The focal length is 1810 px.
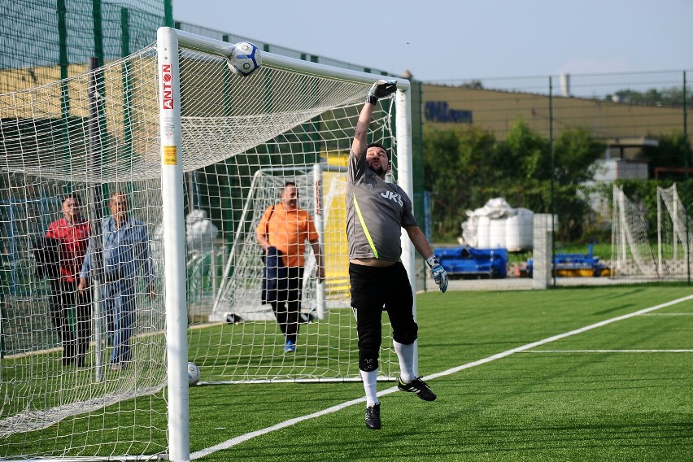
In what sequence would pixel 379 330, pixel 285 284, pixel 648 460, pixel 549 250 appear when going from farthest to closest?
pixel 549 250 > pixel 285 284 > pixel 379 330 > pixel 648 460

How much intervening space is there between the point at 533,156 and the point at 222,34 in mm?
50966

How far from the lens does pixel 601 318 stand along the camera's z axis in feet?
93.1

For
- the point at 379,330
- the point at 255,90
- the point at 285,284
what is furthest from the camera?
the point at 285,284

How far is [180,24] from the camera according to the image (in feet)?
88.7

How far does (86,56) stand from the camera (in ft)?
72.2

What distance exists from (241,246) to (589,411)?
58.0 feet

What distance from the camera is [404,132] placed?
57.1 ft

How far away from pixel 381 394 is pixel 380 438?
375 cm

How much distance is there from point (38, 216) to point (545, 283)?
25.6 meters

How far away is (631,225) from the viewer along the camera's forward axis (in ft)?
160

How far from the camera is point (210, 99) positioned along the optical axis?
18391mm

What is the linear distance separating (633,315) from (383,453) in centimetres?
1761

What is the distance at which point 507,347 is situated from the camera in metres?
22.1

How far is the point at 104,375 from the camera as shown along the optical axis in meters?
17.2

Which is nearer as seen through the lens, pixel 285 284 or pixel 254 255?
pixel 285 284

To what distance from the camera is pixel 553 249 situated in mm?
42469

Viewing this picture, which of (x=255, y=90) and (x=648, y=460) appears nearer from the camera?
(x=648, y=460)

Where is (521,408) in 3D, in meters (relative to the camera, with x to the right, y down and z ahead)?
(1.39, 1.41, 14.30)

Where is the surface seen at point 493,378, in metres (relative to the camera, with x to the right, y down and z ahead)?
(1.41, 1.42, 17.34)

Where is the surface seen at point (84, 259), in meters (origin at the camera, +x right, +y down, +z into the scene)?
(-2.72, 0.29, 18.70)

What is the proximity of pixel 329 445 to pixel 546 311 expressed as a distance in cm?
1983

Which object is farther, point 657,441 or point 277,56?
point 277,56
